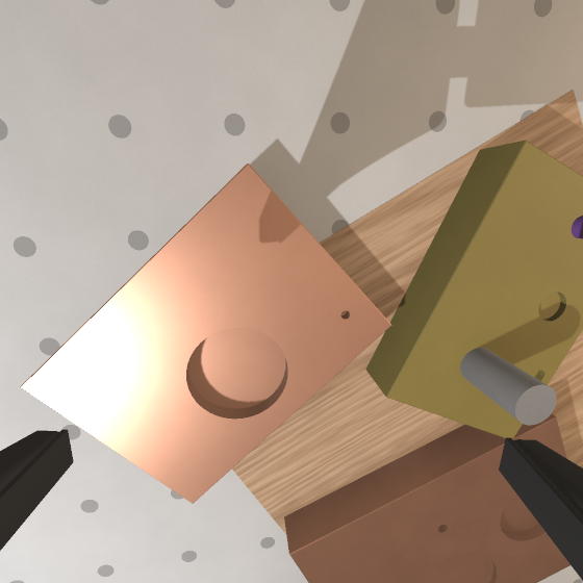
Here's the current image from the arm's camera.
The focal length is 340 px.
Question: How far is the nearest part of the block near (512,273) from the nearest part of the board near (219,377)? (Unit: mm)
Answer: 8 mm

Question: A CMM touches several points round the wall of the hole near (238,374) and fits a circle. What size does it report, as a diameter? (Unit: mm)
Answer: 49 mm

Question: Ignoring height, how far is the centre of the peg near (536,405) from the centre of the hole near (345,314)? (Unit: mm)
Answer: 70 mm

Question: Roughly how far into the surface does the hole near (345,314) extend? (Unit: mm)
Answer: 5 mm

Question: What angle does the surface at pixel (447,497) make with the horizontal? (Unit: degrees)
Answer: 0°

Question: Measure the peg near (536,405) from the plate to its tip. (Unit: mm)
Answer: 35 mm

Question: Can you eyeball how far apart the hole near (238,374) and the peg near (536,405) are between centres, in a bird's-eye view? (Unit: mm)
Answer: 117 mm

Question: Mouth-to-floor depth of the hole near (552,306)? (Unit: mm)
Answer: 3 mm

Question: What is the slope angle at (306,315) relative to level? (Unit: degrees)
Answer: 0°

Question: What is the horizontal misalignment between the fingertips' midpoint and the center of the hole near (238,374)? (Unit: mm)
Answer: 25 mm

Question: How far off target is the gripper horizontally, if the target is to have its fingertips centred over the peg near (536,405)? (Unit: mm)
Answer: 106 mm

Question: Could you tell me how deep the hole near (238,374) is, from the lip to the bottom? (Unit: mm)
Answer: 9 mm

